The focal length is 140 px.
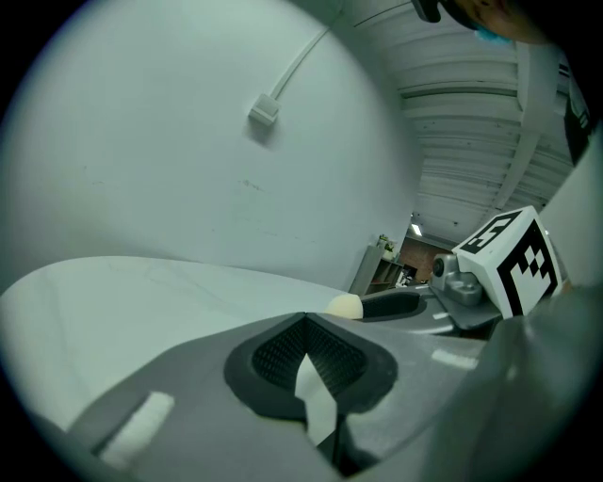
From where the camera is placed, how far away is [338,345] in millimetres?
67

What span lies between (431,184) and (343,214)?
2477mm

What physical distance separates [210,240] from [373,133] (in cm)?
108.9

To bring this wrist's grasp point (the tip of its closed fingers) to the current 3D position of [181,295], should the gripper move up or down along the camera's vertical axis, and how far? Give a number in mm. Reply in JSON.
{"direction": "down", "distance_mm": 68}

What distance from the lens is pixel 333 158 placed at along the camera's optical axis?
62.2 centimetres

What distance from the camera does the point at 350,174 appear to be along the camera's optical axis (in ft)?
2.37

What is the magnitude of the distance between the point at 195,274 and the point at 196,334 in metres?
0.21

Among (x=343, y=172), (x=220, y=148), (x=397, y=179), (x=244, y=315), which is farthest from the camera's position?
(x=397, y=179)

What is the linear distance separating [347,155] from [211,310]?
844 mm

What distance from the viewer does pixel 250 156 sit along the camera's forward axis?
422mm

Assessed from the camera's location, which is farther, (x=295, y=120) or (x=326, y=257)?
(x=326, y=257)

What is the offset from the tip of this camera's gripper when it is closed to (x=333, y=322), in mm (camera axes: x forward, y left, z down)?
(-22, -12, 2)

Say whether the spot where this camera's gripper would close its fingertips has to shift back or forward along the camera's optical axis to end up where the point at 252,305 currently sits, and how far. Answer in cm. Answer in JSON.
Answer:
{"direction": "forward", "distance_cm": 22.7}

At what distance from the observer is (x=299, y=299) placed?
1.486 ft

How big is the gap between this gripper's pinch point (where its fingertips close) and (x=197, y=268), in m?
0.43

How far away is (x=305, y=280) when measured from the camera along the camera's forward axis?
755 millimetres

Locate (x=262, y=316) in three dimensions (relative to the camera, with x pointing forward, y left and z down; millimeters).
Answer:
(309, 100, 181)

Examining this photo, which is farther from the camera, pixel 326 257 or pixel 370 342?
pixel 326 257

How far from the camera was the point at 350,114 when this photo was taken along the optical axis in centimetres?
59.3

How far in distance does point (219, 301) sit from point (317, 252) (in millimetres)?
537

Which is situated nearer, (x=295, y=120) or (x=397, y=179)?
(x=295, y=120)

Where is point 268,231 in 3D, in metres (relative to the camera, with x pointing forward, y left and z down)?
(0.549, 0.139, -0.040)

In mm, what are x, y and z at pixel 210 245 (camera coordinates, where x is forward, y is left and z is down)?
(433, 319, 14)

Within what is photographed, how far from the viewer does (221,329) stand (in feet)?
0.74

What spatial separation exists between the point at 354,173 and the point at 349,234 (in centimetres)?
36.9

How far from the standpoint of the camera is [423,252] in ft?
12.91

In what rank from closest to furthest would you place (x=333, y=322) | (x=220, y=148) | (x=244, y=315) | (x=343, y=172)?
(x=333, y=322) → (x=244, y=315) → (x=220, y=148) → (x=343, y=172)
